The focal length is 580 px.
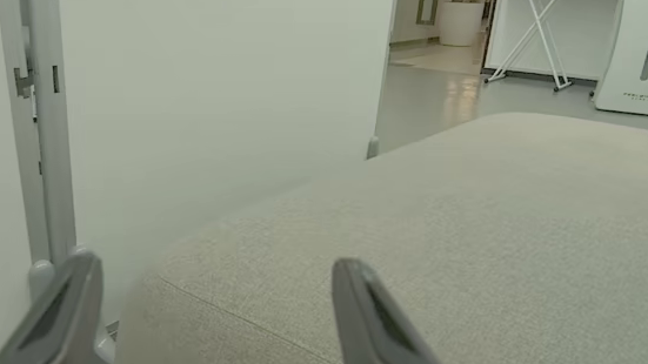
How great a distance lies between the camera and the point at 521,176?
826mm

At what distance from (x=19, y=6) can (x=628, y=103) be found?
9.768 ft

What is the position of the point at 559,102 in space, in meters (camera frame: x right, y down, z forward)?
(1.191, -0.398, 3.343)

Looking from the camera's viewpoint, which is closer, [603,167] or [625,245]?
[625,245]

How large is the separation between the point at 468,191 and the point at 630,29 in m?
2.594

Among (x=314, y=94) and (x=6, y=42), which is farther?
(x=314, y=94)

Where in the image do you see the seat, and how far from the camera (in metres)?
(505, 230), 0.633 metres

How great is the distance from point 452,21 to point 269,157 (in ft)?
14.035

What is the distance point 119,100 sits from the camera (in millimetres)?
781

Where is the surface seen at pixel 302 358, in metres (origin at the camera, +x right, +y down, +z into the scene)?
(-0.015, 0.139, 0.450)

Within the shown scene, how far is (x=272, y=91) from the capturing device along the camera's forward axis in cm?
109.2

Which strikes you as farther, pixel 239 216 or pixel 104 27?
pixel 104 27

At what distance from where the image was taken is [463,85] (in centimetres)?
376.0

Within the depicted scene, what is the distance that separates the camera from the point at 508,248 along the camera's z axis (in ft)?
1.925

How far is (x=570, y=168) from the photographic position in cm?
87.9

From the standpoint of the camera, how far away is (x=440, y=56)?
188.43 inches

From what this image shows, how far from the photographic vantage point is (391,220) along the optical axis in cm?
63.0

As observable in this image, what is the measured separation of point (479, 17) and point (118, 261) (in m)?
4.535
